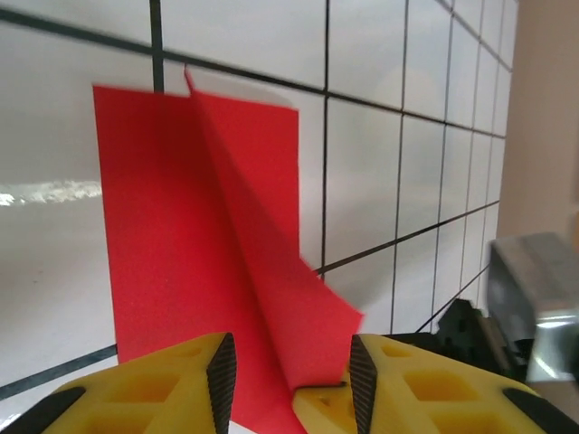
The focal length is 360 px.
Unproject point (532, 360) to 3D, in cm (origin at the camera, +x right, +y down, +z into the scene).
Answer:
(8.6, 5.0, 12.5)

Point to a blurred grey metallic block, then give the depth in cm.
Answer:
(534, 280), 12.0 cm

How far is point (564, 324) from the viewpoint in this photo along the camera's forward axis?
10.9 cm

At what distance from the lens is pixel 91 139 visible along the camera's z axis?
10.9 cm

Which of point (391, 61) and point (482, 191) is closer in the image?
point (391, 61)

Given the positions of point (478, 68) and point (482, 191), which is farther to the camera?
point (482, 191)

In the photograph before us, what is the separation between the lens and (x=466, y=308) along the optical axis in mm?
183

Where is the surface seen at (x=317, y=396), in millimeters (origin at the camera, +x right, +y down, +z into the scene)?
(13, 79, 159)

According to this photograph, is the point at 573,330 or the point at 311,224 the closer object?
the point at 573,330

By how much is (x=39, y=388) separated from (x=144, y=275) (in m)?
0.043

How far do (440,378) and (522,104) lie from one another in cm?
69.0

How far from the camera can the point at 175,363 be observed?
7.3cm

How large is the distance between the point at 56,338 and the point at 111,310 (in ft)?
0.056

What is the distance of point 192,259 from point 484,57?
44.7 centimetres

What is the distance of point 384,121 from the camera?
25.0cm

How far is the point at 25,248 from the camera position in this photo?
0.099 m

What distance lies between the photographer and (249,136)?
15.7cm

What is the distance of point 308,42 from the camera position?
0.179 m

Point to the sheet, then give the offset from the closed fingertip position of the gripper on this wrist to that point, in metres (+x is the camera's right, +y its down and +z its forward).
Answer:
(172, 226), offset (-0.044, -0.031, 0.039)
